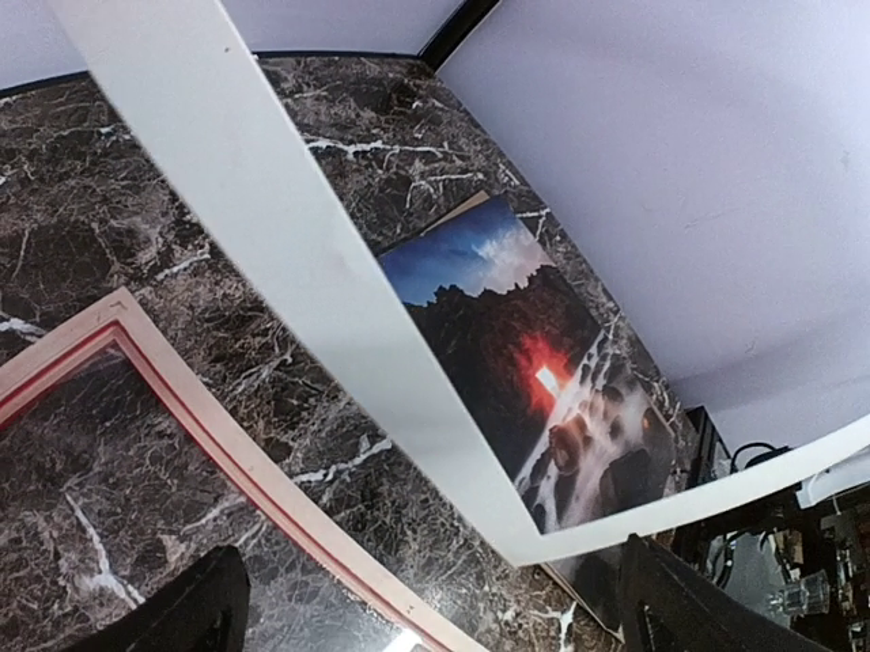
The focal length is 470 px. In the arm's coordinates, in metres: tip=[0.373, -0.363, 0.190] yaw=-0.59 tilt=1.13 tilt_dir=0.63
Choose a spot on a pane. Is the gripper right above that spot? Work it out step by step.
Pane: at (113, 501)
Spot straight below the gripper: (240, 582)
Gap right in the picture ≈ -0.073 m
Gap up in the picture ≈ 0.027 m
Picture right, in the arm's axes = (cos(yaw), sin(yaw)) = (cos(-0.59), sin(-0.59)) = (0.831, -0.556)
Picture up, in the arm's axes = (-sin(yaw), cos(yaw)) = (0.556, 0.831)
Move = gap right × picture right + gap up × picture up = -0.073 × (0.831, -0.556) + 0.027 × (0.556, 0.831) = (-0.046, 0.063) m
New position = tip + move = (0.373, -0.363) + (-0.046, 0.063) = (0.327, -0.300) m
Length of the move = √((-0.046)² + 0.063²) = 0.078 m
Lined up (within 0.02 m)? 0.078 ≥ 0.02, so no
